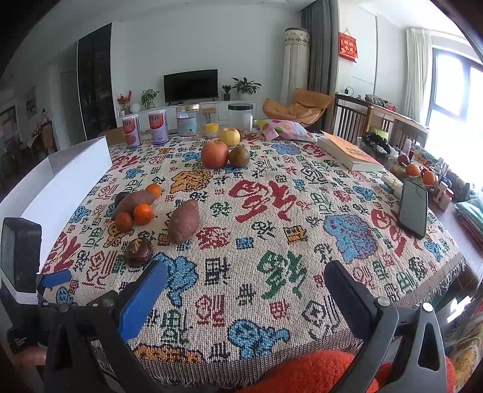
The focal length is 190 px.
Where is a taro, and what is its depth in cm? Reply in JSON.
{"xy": [138, 248], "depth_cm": 20.6}
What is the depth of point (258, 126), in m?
0.63
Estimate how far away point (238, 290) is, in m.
0.19
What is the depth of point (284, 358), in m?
0.13
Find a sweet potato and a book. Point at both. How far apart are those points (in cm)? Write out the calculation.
Sweet potato: pixel (184, 222), depth ≈ 23.2 cm
Book: pixel (350, 151), depth ≈ 47.3 cm
Offset in the image plane ≈ 43.8 cm
Depth offset = 47.3 - 23.2 = 24.1 cm
Distance = √(offset in the image plane² + depth offset²) = √(43.8² + 24.1²) = 50.0 cm
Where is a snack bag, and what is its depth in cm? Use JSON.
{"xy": [283, 128], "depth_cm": 57.8}
